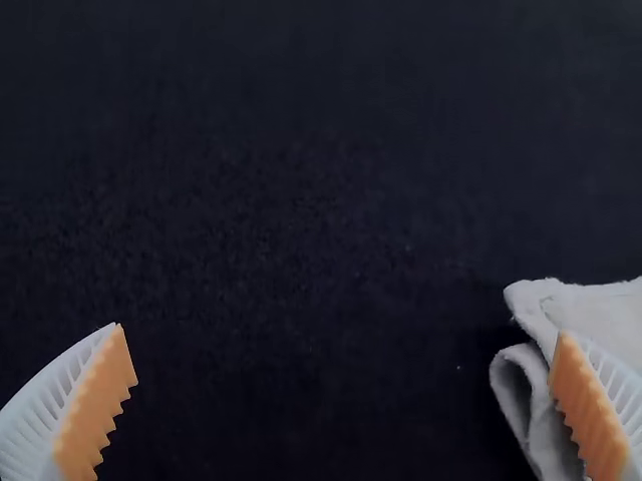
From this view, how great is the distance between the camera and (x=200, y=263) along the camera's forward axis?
7.86 inches

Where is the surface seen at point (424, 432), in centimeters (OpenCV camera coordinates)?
(2.9, 6.7, 19.2)

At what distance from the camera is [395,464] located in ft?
0.600

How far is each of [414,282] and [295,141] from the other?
81 mm

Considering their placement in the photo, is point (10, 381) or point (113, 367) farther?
point (10, 381)

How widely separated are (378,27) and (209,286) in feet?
0.638

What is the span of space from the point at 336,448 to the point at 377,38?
0.225 meters

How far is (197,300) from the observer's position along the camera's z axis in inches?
7.57

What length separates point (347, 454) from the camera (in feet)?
0.592

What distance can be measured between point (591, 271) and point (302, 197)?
0.489 feet

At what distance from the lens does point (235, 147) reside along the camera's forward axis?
0.230 meters

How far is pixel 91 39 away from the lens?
0.788 feet

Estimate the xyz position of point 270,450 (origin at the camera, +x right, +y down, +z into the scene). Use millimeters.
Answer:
(-25, 67, 174)

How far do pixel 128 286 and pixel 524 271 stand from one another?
0.170 metres

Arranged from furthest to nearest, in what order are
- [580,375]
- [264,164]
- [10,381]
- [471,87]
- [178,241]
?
[471,87], [264,164], [178,241], [10,381], [580,375]

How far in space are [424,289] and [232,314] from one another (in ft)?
0.257

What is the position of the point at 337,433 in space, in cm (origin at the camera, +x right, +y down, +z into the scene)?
(-0.3, 6.3, 18.3)

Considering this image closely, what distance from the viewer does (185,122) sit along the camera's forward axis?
0.230 meters

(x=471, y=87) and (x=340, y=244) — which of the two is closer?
(x=340, y=244)

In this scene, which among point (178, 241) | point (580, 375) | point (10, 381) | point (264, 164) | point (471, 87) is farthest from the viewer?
point (471, 87)

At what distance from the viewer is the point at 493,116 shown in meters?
0.293

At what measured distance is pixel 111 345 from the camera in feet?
0.305
